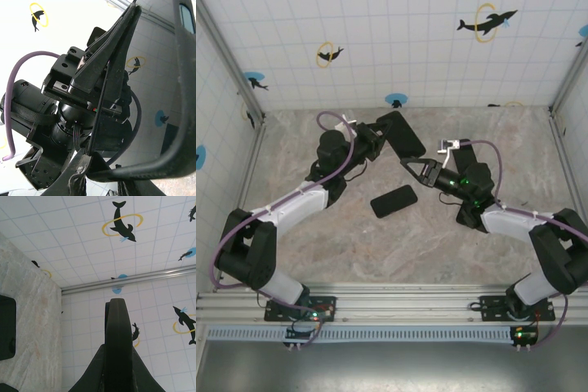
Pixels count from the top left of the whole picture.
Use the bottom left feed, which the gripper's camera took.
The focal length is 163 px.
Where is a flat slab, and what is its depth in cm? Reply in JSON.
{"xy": [1, 328], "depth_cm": 37.6}
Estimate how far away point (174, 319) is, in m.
0.740
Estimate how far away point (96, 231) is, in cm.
50.9
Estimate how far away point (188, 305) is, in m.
0.752
